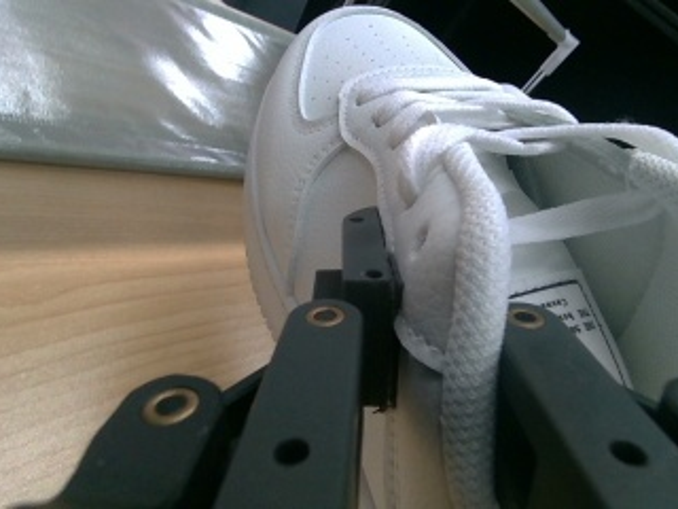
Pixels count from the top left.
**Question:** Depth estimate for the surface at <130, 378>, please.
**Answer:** Approx. 0.19 meters

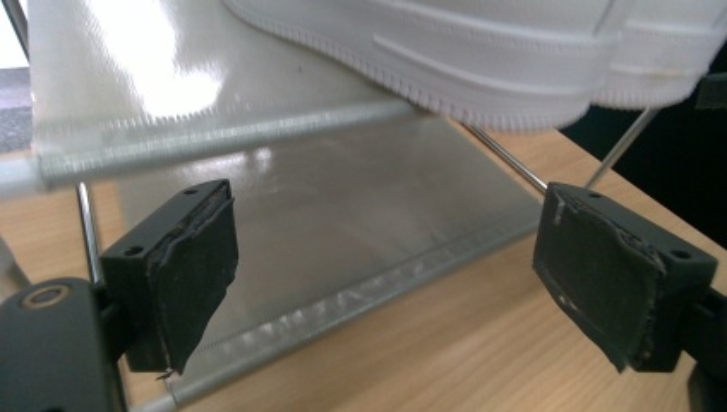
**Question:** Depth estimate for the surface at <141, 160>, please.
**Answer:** Approx. 0.12 meters

